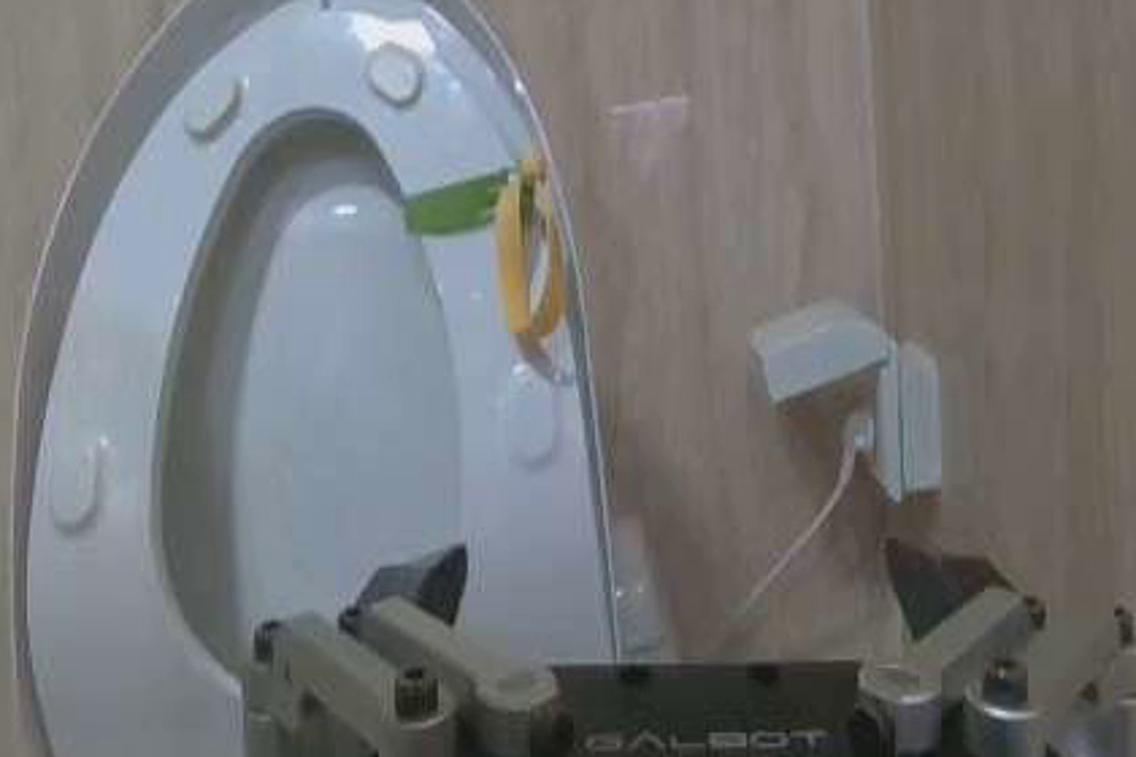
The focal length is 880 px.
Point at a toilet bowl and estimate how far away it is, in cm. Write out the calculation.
Position in the image: (279, 390)
Edges: (17, 463), (593, 406)
Apparent size = √((593 − 17)² + (463 − 406)²) = 579 px
Actual size ≈ 37.8 cm
Distance from the camera = focal length × actual size ÷ apparent size = 880 × 37.8 ÷ 579 = 57.5 cm
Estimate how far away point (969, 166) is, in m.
0.70
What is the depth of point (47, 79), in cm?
88.9
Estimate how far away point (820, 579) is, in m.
0.94
